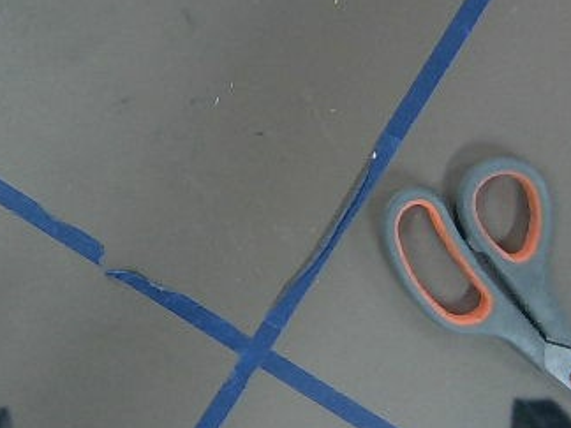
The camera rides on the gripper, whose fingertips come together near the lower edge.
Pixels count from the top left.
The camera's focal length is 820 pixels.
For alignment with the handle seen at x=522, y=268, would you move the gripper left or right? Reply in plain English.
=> With respect to the fingers, the handle seen at x=522, y=268 is located on the right.
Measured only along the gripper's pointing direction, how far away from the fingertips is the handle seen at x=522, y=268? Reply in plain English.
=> Moving straight along its axis, the tool tip reaches the level of the handle seen at x=522, y=268 after 20.7 centimetres.
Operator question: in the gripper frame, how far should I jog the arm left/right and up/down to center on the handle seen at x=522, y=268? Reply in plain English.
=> The alignment correction needed for the handle seen at x=522, y=268 in the gripper's frame is 13.3 centimetres to the right and 2.8 centimetres down.
